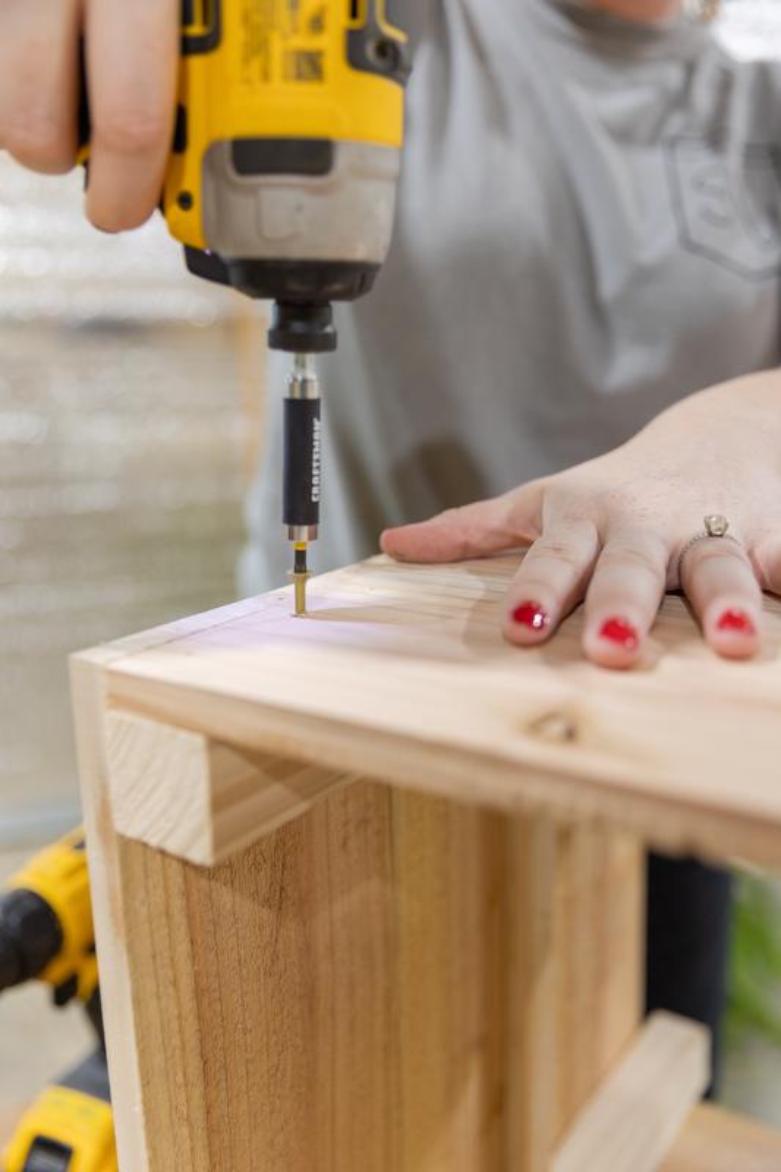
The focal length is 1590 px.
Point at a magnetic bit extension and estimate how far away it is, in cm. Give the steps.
Pixel: (301, 469)
Opposite edges: (301, 613), (304, 355)
Size in pixels = sqrt((304 - 301)**2 + (613 - 355)**2) = 258 px
Actual size ~ 7.3 cm
Depth = focal length * actual size / size in pixels = 1590 * 7.3 / 258 = 45.0 cm
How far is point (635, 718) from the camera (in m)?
0.37
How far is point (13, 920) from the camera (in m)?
0.50
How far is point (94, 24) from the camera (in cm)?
43.2
